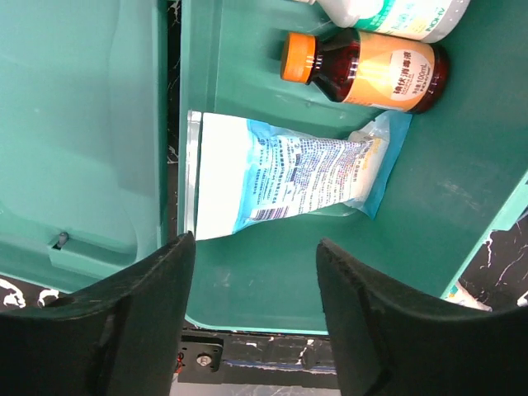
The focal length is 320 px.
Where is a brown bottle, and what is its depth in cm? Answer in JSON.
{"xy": [360, 68], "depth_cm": 18.8}
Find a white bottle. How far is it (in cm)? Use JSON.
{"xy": [426, 21], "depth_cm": 17.7}
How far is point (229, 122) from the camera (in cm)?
19.0
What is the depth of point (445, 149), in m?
0.19
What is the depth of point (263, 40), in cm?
21.7
